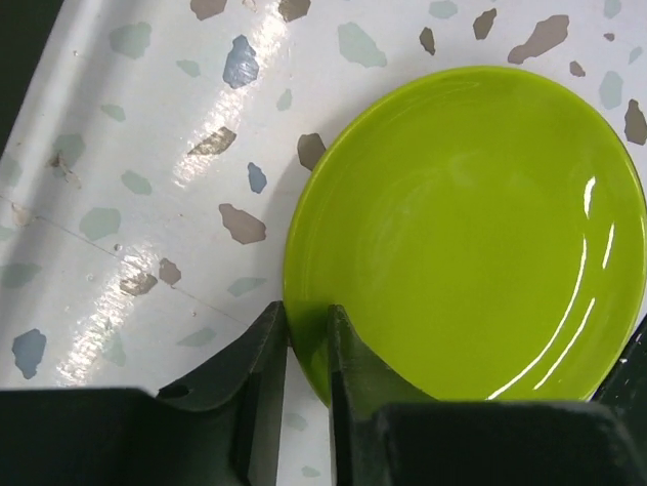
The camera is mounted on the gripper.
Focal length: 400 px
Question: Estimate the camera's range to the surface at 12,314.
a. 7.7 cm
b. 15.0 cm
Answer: b

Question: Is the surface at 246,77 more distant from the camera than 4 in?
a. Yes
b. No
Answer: a

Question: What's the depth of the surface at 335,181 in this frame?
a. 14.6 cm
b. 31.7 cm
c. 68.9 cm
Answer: a

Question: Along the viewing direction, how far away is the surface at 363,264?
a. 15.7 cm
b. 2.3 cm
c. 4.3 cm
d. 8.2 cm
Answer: a

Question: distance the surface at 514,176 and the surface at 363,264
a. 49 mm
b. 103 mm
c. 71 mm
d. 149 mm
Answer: c

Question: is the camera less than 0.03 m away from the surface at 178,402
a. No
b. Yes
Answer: a

